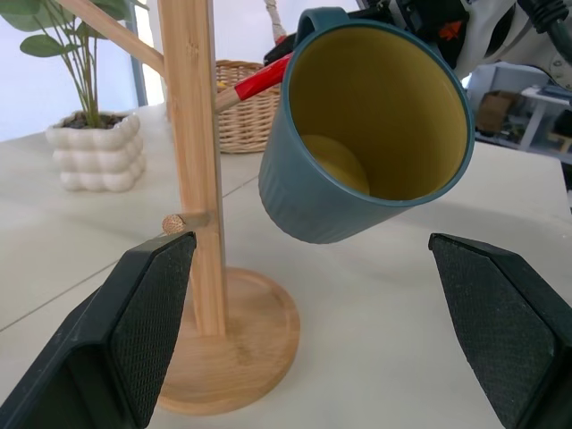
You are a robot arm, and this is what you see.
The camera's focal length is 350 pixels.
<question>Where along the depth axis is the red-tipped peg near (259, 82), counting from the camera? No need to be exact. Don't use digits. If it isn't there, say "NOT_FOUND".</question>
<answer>seventeen centimetres</answer>
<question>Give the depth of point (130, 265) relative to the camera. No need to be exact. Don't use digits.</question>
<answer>seven centimetres</answer>
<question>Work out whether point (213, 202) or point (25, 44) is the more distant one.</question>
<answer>point (25, 44)</answer>
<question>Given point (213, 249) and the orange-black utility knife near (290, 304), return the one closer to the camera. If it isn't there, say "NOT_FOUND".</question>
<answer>NOT_FOUND</answer>
